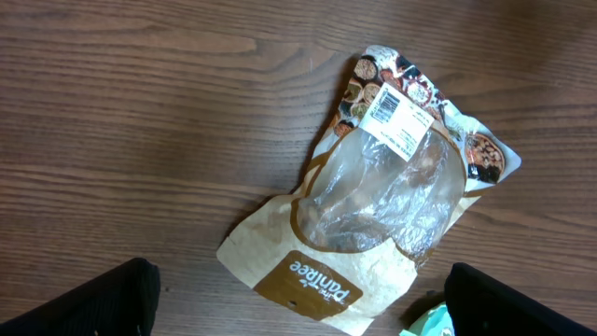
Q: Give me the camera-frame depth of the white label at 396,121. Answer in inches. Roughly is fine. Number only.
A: 9
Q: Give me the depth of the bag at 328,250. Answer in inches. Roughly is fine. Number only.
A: 9
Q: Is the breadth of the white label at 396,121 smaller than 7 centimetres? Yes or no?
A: yes
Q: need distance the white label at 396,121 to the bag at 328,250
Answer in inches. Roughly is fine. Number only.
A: 4
